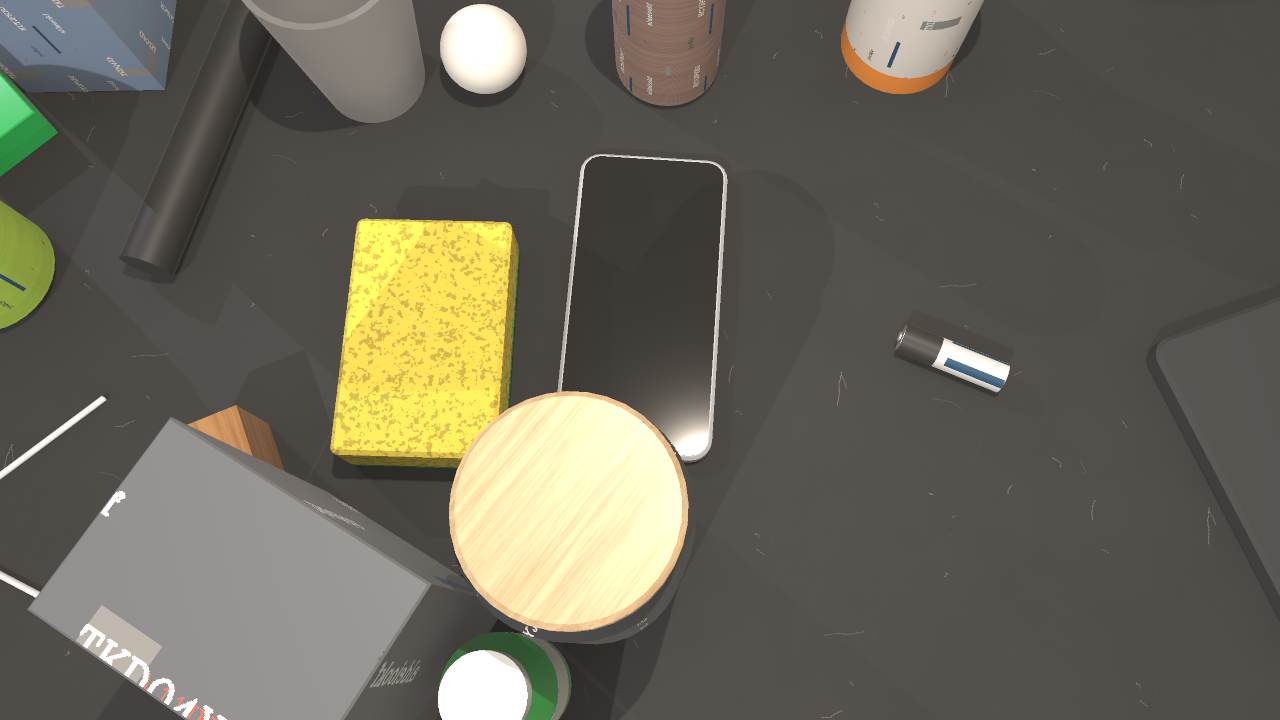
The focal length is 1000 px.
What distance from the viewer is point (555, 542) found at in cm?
30.1

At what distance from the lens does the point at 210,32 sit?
0.53m

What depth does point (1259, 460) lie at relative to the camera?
0.44 meters

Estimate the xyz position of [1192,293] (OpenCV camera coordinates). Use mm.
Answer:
(266, -32, 479)

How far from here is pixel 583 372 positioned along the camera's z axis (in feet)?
1.52

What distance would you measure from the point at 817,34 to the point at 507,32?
162 millimetres

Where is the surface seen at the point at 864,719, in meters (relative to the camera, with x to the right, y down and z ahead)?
(0.096, 0.154, 0.428)

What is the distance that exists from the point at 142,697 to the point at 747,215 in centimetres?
35.2

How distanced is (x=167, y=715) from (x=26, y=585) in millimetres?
89

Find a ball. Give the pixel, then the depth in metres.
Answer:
(483, 49), 0.477 metres

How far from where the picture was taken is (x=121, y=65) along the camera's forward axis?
494 millimetres

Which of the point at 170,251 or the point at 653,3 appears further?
the point at 170,251

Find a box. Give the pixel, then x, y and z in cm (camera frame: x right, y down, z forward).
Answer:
(257,594), at (-11.2, 6.9, 29.2)

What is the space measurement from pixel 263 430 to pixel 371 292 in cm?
8.1

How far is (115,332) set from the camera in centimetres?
48.1

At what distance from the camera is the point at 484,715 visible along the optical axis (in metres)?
0.33

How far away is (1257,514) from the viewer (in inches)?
17.24

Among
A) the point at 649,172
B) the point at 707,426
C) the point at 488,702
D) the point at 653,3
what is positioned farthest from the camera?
the point at 649,172

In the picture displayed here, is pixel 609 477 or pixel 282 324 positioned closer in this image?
pixel 609 477
